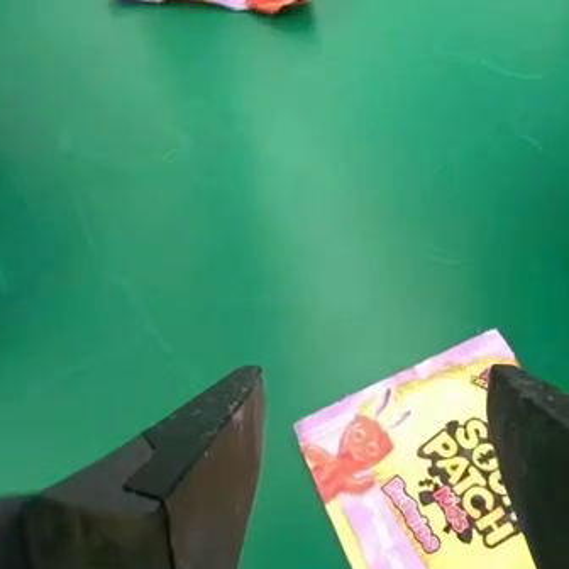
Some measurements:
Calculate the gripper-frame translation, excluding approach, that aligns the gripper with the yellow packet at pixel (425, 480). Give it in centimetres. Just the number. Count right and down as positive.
(+2.3, +6.1)
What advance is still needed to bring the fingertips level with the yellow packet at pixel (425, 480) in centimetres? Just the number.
5.1
